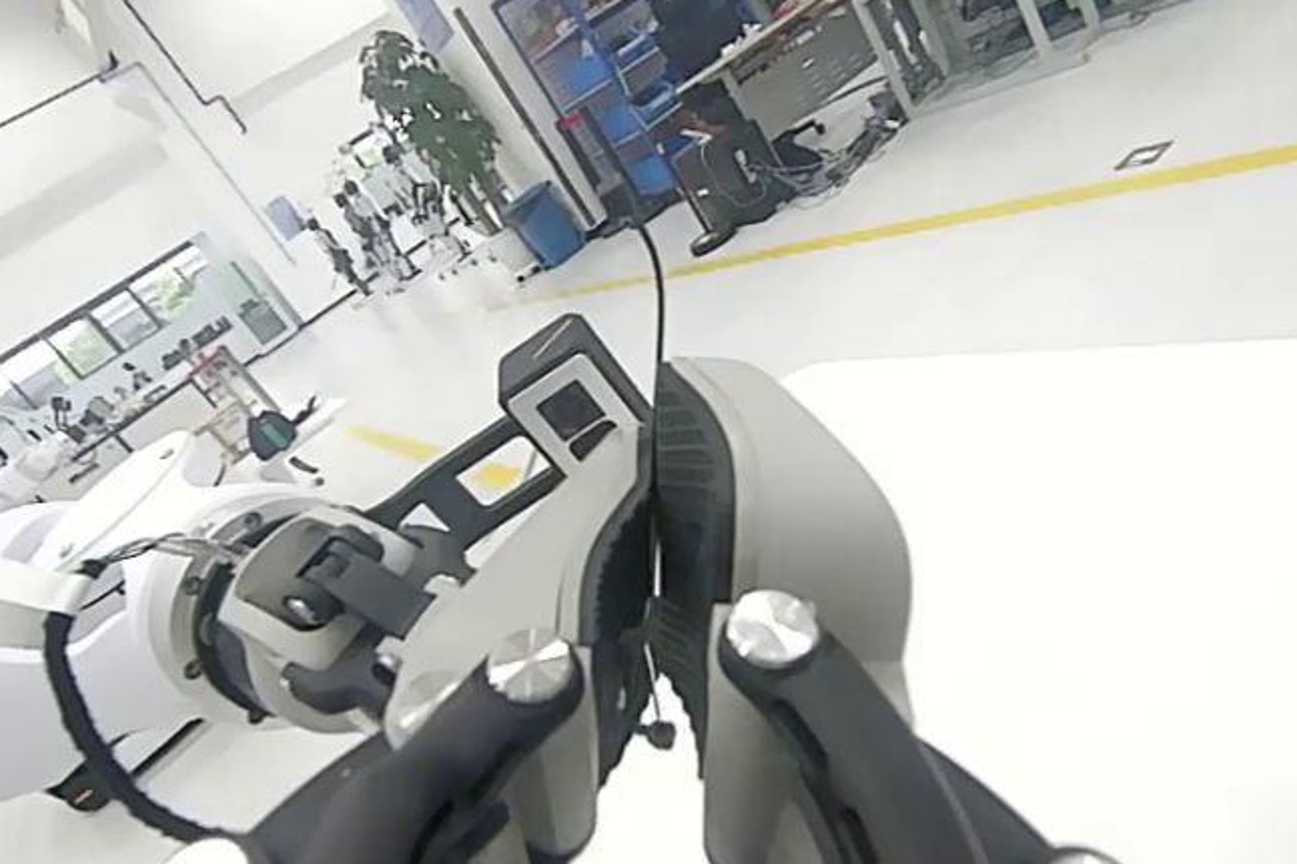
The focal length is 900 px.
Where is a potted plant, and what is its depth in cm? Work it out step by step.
Location: (423, 107)
Endpoints: (367, 48), (506, 197)
Size in pixels = sqrt((506 - 367)^2 + (197 - 48)^2) = 204 px
True size: about 125.9 cm
Distance = focal length * true size / size in pixels = 900 * 125.9 / 204 = 555.4 cm
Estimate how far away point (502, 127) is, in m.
5.107
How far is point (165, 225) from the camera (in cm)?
656.5
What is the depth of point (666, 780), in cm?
50.0
